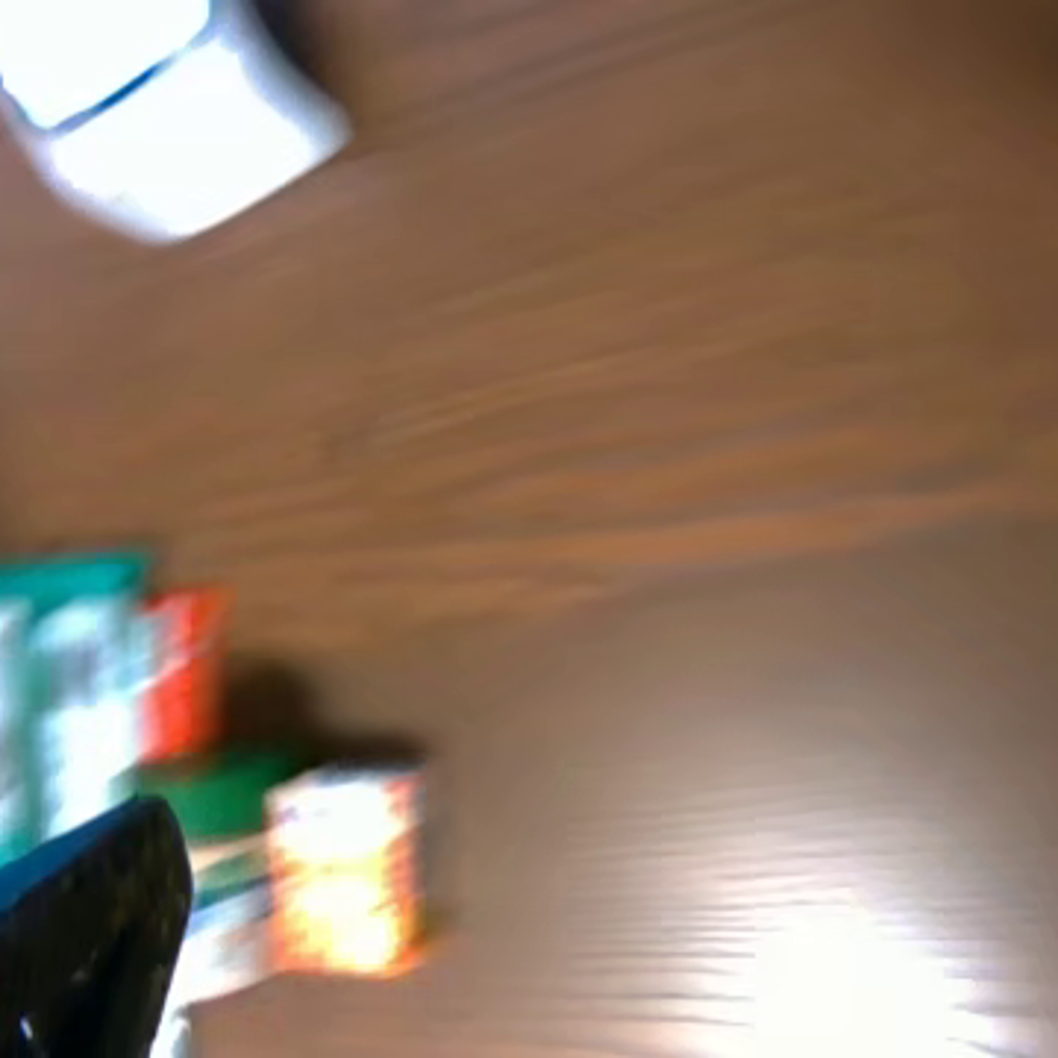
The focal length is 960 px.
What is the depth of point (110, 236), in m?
0.447
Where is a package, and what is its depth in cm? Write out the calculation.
Position in the image: (345, 812)
Edges: (343, 768), (343, 971)
Apparent span = 971 - 768 = 203 px
Actual span ≈ 7.7 cm
Depth = focal length × actual span / apparent span = 960 × 7.7 / 203 = 36.4 cm
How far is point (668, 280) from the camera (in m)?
0.353
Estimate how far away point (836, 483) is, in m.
0.333
